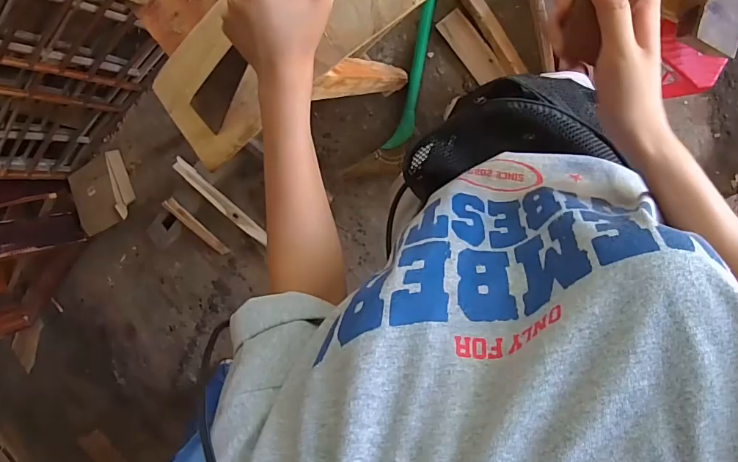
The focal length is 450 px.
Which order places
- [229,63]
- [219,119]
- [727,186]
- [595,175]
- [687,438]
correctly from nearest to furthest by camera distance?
[687,438] < [595,175] < [229,63] < [219,119] < [727,186]

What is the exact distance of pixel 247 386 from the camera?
263 mm

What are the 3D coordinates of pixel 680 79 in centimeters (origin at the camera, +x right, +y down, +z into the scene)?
(61.4, -31.0, 70.5)

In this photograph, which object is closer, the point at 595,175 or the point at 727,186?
the point at 595,175

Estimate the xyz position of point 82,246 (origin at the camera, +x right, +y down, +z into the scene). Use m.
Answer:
(-1.272, 0.065, 1.687)

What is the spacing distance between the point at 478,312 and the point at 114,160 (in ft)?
5.263

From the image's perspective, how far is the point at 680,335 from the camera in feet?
0.501

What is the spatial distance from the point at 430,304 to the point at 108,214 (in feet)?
5.364

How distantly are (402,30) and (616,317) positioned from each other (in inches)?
46.13

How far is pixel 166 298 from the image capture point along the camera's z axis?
1.743 meters

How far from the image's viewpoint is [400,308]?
0.744 feet

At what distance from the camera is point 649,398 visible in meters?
0.149

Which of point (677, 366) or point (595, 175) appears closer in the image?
point (677, 366)

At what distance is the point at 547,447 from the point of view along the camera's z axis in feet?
0.515

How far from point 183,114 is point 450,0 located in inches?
37.42

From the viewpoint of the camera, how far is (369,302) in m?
0.240

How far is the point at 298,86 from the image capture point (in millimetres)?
327

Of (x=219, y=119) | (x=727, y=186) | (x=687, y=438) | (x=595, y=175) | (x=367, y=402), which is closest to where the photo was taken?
(x=687, y=438)

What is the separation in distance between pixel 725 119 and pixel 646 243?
1.345 metres

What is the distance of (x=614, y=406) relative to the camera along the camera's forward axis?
15.2cm

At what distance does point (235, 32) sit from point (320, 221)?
17.0 centimetres

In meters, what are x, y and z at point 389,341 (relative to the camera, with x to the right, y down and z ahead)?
(0.010, 0.054, 0.217)

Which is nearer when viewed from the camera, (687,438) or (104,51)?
(687,438)
